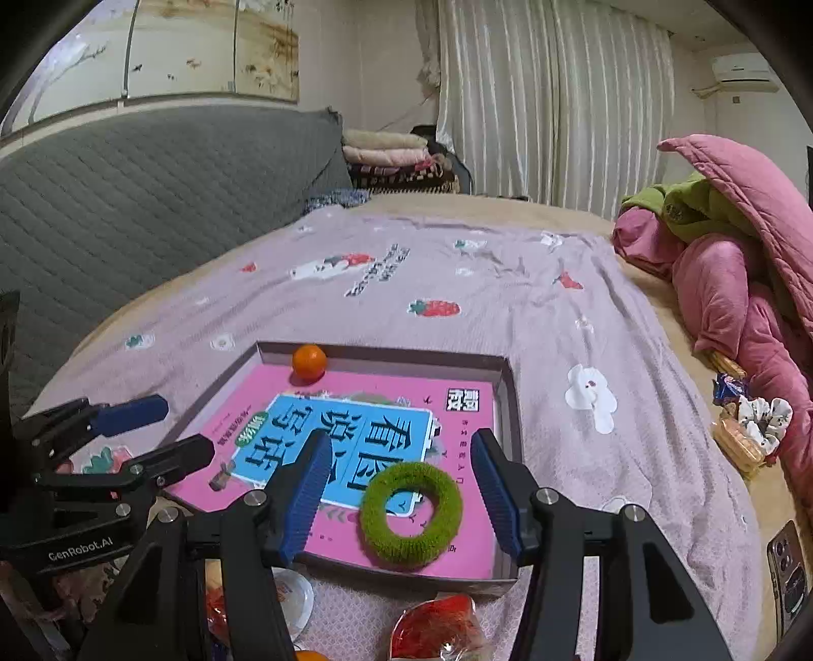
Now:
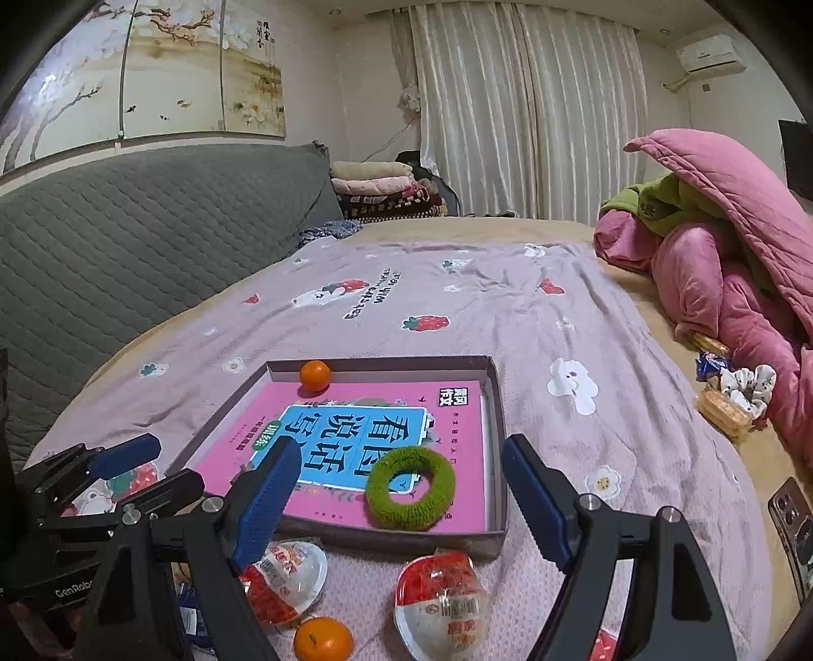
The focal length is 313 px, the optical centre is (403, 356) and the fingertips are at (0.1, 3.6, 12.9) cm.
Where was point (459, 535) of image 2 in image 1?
[464, 581]
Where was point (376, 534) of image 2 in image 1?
[370, 568]
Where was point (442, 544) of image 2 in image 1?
[445, 587]
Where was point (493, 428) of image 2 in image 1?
[507, 442]
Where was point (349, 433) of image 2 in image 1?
[344, 436]
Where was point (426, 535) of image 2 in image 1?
[427, 576]
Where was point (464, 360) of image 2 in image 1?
[477, 359]
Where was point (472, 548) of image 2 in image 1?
[477, 590]
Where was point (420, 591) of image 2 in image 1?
[419, 646]
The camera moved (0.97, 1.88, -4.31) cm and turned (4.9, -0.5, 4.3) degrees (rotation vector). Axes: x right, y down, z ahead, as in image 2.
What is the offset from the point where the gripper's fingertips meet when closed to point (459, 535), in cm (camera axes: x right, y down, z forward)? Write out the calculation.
Match in image 1: (464, 581)
Lens distortion: too large to triangulate
Depth by eye: about 16.4 cm
Right of the camera: about 3.3 cm
Down from the camera: about 10.8 cm
Offset = (right, down, depth) - fingertips = (3.3, 10.8, 16.4) - (0.1, 3.6, 12.9) = (3.2, 7.2, 3.5) cm
Between the fingers? no
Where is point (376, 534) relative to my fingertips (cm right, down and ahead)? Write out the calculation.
Match in image 1: (370, 568)
Lens distortion: too large to triangulate
Depth by eye: about 17.5 cm
Right of the camera: about -1.7 cm
Down from the camera: about 11.3 cm
Offset = (right, down, depth) - fingertips = (-1.7, 11.3, 17.5) - (0.1, 3.6, 12.9) = (-1.8, 7.7, 4.6) cm
Between the fingers? no
